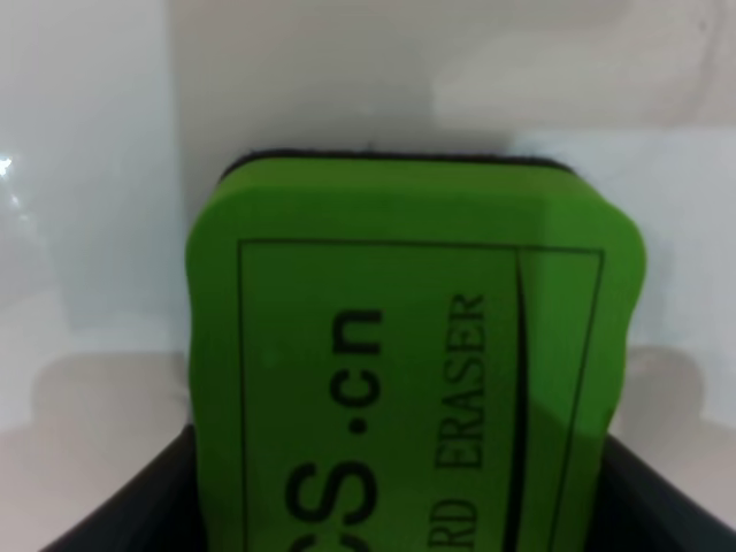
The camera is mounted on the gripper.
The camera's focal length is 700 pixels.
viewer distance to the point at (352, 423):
9.4 cm
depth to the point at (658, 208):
11.4 cm
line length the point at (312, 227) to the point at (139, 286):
4.6 cm
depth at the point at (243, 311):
8.8 cm
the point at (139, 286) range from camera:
11.7 cm
